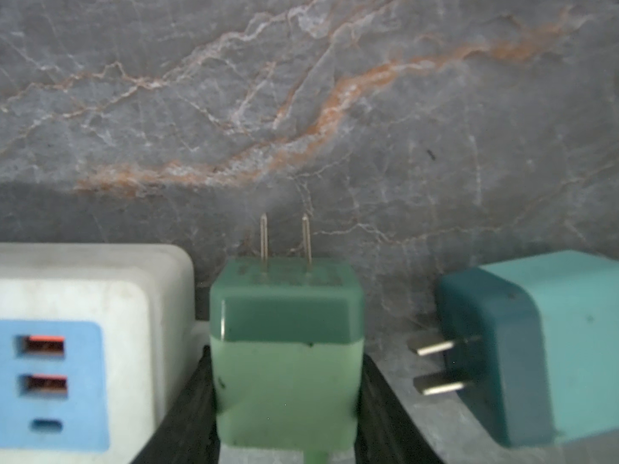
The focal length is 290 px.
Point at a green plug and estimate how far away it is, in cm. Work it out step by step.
Pixel: (285, 305)
Endpoints: (210, 339), (363, 339)
Size in pixels = 363 − 210 = 153 px
True size ≈ 3.9 cm
Depth = focal length × true size ÷ size in pixels = 290 × 3.9 ÷ 153 = 7.4 cm
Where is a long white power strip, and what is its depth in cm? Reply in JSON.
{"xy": [41, 342], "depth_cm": 7.5}
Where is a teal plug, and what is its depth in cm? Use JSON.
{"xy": [550, 345], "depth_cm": 7.6}
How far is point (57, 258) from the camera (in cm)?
8.1
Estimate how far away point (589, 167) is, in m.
0.094
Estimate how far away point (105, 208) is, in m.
0.099
